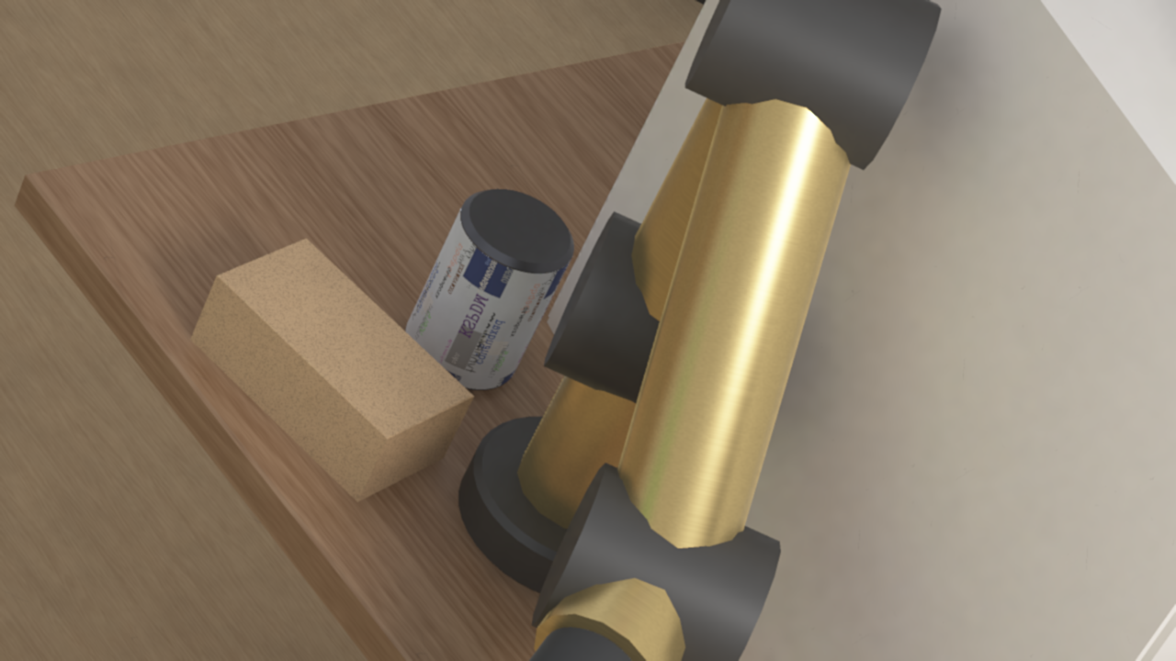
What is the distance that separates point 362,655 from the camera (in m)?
2.86

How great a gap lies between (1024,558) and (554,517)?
32.3cm

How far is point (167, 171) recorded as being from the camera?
2157 millimetres

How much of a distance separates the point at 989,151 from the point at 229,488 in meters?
1.28

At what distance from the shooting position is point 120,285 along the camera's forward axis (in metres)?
2.06

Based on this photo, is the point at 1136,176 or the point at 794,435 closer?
the point at 1136,176

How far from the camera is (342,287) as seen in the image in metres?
2.05

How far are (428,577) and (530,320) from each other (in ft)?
0.63

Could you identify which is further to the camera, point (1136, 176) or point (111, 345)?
point (111, 345)

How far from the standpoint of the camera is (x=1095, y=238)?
1.74m

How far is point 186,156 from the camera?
2175mm

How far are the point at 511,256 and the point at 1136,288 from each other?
0.46 metres

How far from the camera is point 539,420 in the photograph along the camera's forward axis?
6.758 feet

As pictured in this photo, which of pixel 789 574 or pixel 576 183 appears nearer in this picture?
pixel 789 574

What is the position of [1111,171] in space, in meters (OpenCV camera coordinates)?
(0.266, -0.081, 1.726)

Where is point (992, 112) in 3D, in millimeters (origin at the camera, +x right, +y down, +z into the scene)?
(215, -116, 1804)

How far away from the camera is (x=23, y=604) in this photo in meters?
2.76
